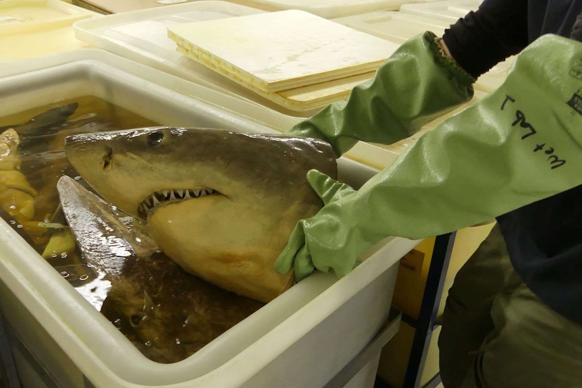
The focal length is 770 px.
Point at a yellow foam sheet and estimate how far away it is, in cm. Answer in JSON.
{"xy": [281, 50], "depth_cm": 173.2}
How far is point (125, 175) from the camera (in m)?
1.144
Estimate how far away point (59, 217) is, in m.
1.360
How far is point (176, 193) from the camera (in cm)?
115.7
